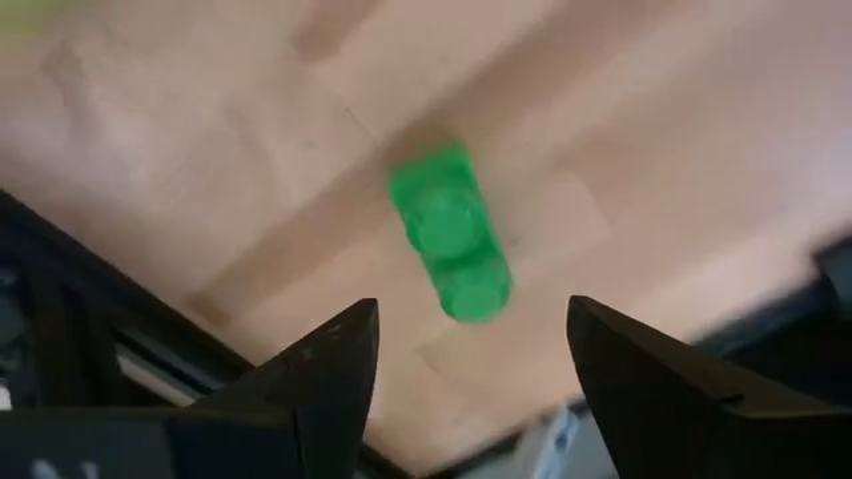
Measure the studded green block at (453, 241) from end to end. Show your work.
Real size ≈ 7.3 cm
Endpoints: (422, 155), (482, 322)
Size in the image = √((482 − 422)² + (322 − 155)²) = 177 px
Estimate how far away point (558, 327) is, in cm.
24.7
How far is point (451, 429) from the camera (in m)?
0.293
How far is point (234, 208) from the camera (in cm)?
18.7
